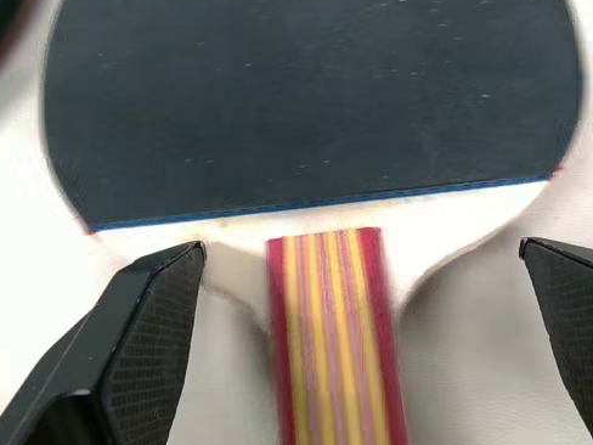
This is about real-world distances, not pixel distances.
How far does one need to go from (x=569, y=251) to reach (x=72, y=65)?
0.126 m

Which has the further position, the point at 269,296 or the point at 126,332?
the point at 269,296

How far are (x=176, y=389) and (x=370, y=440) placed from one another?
0.036 m

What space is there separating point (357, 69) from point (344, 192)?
1.33 inches

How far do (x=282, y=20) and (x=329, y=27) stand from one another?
13mm

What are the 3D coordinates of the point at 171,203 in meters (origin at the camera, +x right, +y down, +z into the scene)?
(-0.029, -0.004, 0.113)

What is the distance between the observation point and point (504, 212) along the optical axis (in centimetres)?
10.8

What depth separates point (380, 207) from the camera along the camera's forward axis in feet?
0.362

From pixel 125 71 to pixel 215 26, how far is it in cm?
2.7

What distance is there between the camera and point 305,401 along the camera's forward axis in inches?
3.58

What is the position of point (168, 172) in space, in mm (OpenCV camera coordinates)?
(-31, -12, 116)

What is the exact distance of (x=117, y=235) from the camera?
0.367 ft

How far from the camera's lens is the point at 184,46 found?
0.127 m

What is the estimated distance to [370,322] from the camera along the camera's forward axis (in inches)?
3.81

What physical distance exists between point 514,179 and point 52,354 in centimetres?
9.9

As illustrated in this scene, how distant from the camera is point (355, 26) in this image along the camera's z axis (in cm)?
12.6

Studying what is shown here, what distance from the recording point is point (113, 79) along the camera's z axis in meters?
0.125

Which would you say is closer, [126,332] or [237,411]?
[126,332]

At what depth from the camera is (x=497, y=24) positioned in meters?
0.124

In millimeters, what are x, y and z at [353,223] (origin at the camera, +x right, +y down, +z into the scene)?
(13, 0, 110)
